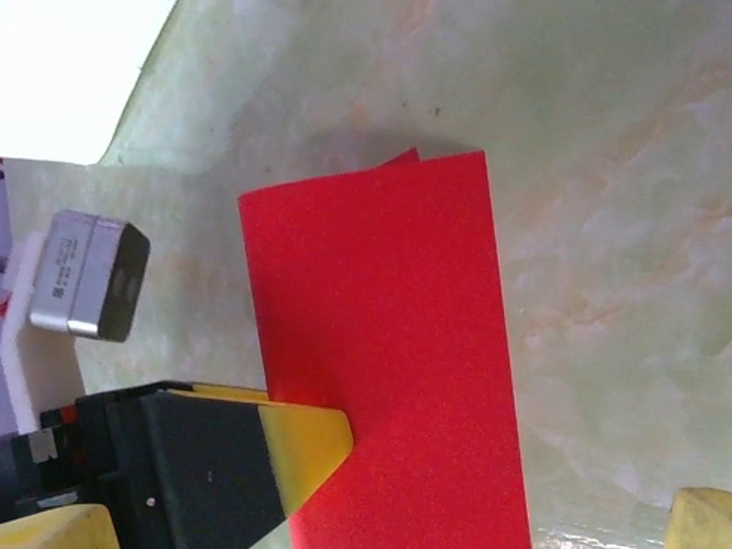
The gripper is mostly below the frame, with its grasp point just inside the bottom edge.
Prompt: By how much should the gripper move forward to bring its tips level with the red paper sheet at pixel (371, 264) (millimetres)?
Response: Around 133 millimetres forward.

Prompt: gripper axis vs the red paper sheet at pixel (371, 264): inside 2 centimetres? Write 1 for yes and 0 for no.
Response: 1

